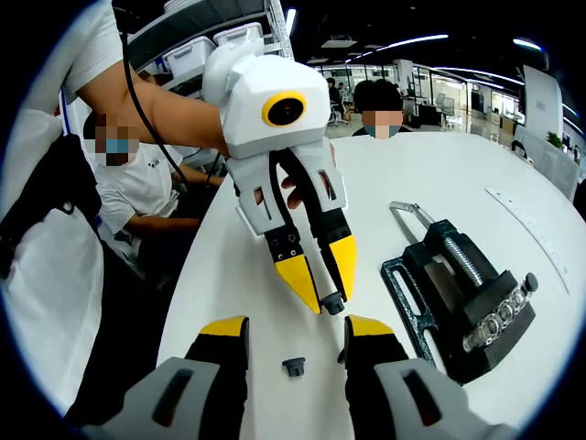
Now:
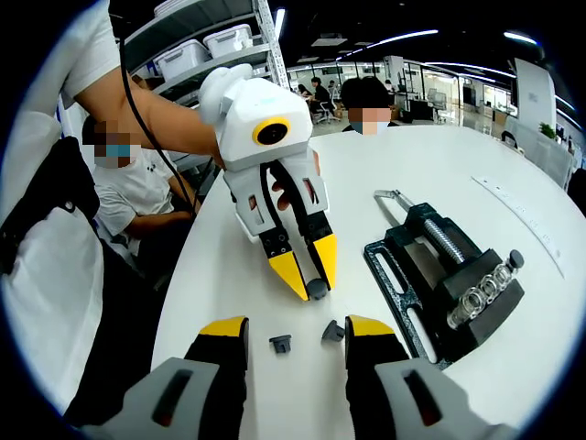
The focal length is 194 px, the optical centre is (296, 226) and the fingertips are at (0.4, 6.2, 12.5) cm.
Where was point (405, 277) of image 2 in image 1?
[422, 297]
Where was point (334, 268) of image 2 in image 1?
[352, 275]
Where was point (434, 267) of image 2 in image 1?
[452, 288]
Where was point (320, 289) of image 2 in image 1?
[335, 300]
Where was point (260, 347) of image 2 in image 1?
[267, 362]
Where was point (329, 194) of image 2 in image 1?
[346, 191]
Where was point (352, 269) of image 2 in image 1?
[367, 284]
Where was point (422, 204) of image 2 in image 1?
[443, 221]
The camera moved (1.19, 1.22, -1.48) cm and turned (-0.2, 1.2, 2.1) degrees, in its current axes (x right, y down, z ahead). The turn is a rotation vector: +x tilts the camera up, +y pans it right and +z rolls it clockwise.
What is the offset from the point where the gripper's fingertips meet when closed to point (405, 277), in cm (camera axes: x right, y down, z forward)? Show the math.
Match in image 1: (422, 297)
Lens distortion: too large to triangulate
Depth: about 15.9 cm
Right of the camera: about 10.4 cm
Down from the camera: about 4.8 cm
From the fingertips = (right, down, depth) - fingertips = (10.4, 4.8, 15.9) - (0.4, 6.2, 12.5) = (10.0, -1.4, 3.4) cm
Between the fingers? no
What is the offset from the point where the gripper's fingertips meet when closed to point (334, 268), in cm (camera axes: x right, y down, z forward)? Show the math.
Match in image 1: (352, 275)
Lens distortion: too large to triangulate
Depth: about 16.7 cm
Right of the camera: about 3.4 cm
Down from the camera: about 3.7 cm
From the fingertips = (right, down, depth) - fingertips = (3.4, 3.7, 16.7) - (0.4, 6.2, 12.5) = (3.0, -2.5, 4.2) cm
Between the fingers? no
